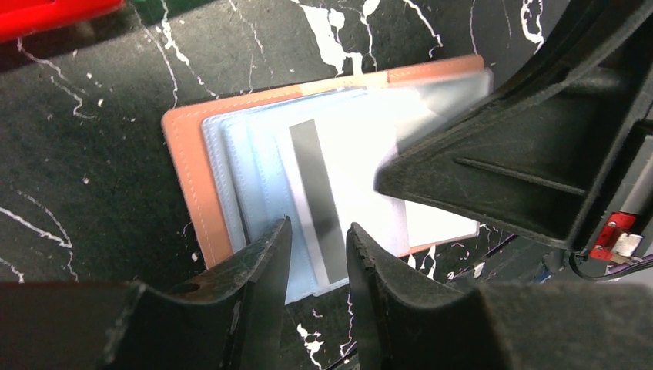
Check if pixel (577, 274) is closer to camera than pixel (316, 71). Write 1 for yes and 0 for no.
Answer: 0
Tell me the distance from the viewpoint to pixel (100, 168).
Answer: 12.3 centimetres
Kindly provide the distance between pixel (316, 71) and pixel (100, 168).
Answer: 9.6 centimetres
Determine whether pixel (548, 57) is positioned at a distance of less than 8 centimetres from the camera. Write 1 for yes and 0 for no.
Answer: 0
